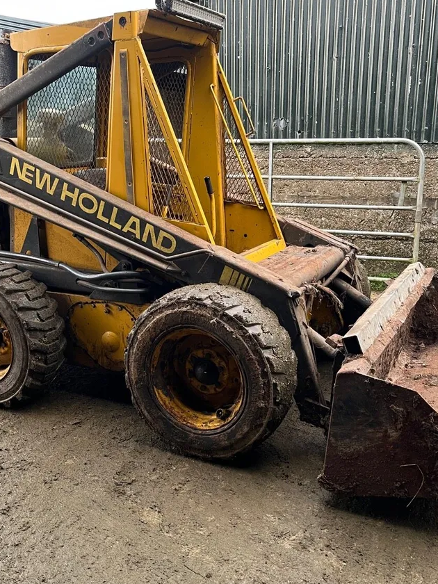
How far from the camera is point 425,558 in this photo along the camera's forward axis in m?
2.74

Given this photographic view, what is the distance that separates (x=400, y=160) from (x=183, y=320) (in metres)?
5.91

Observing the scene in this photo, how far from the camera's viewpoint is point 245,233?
4976mm

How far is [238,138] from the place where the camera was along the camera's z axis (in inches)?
203

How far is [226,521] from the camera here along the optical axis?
301cm

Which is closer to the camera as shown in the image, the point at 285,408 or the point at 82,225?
the point at 285,408

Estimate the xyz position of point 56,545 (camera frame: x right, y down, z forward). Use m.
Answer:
(-0.71, 1.12, 2.81)

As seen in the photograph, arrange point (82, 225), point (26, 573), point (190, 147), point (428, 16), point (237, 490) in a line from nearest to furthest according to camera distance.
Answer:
point (26, 573)
point (237, 490)
point (82, 225)
point (190, 147)
point (428, 16)

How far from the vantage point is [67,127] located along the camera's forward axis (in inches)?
170

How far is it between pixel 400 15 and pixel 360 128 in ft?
4.84

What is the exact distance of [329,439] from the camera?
2.87m

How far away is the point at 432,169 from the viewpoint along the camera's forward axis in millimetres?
8470

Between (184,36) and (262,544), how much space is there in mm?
3142

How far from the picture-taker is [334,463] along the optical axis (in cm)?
290

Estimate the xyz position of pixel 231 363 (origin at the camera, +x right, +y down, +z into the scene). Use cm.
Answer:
(7, 40, 358)

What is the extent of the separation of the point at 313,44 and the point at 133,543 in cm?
765

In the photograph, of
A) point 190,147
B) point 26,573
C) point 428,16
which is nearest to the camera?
point 26,573

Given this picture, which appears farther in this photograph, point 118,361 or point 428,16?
point 428,16

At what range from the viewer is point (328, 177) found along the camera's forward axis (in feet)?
26.0

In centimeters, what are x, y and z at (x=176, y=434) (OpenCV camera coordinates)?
(-23, 79, 356)

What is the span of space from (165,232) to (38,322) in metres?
1.02
